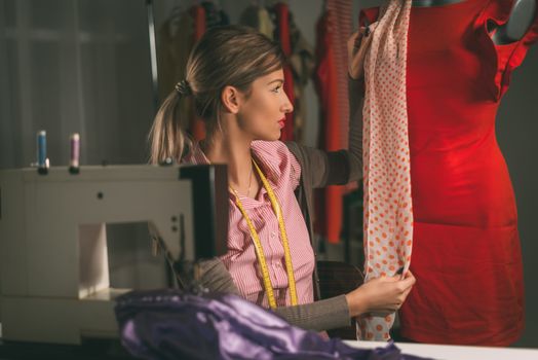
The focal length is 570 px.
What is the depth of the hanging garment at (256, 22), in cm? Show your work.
Opposite edges: (242, 12), (275, 29)
Real span ~ 17.6 cm
Span in pixels = sqrt((275 - 242)**2 + (29 - 12)**2) = 37 px
Depth = focal length * real span / span in pixels = 570 * 17.6 / 37 = 271.1 cm
